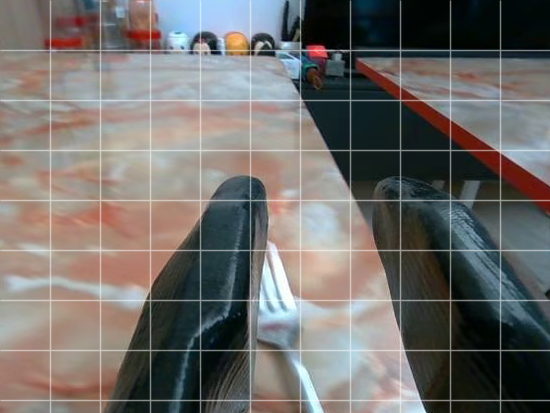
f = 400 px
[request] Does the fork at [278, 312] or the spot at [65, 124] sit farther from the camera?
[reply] The spot at [65, 124].
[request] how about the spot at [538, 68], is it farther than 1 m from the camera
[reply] No.
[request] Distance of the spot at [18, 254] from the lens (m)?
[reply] 0.203 m.
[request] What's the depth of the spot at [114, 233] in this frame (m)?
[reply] 0.225 m.
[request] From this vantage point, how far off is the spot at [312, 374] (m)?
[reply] 0.151 m.
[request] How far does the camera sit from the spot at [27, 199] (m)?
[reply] 0.254 m.
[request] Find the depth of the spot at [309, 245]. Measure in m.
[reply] 0.226 m.
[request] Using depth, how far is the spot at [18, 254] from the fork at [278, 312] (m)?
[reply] 0.141 m.
